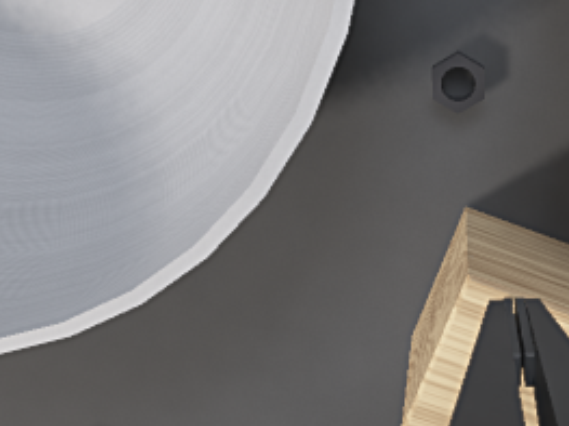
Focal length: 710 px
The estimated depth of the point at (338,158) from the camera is 19 cm.
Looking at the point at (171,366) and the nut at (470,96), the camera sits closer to the nut at (470,96).
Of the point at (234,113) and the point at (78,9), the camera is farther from the point at (78,9).
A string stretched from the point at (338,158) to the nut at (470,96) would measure 4 cm.
